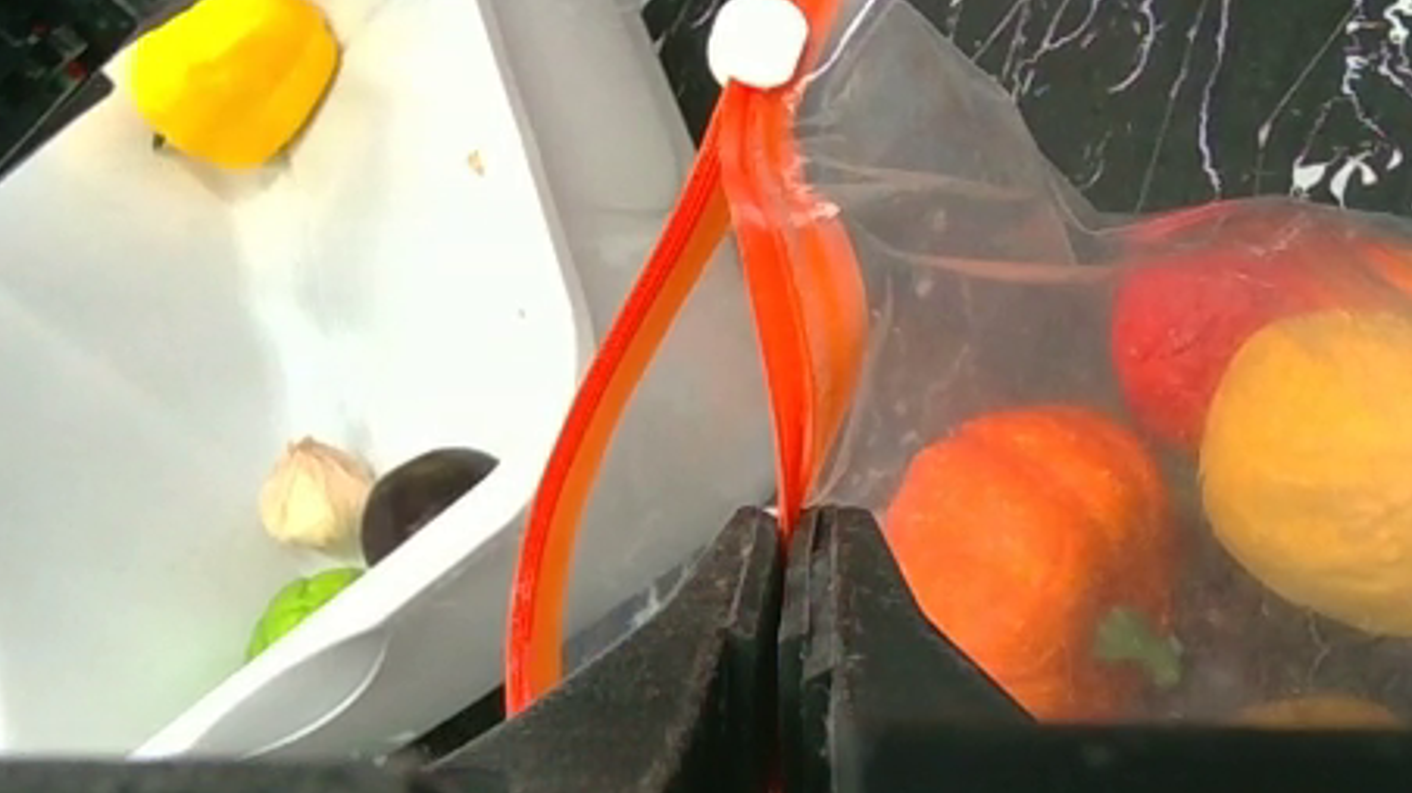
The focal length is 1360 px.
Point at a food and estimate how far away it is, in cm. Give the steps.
Position in the image: (232, 73)
Endpoints: (157, 130), (323, 20)
Apparent size = sqrt((323 - 157)^2 + (130 - 20)^2) = 199 px
True size: about 9.3 cm
Depth = focal length * true size / apparent size = 1360 * 9.3 / 199 = 63.6 cm
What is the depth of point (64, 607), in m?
0.507
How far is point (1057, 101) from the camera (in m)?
0.441
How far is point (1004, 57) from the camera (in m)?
0.455
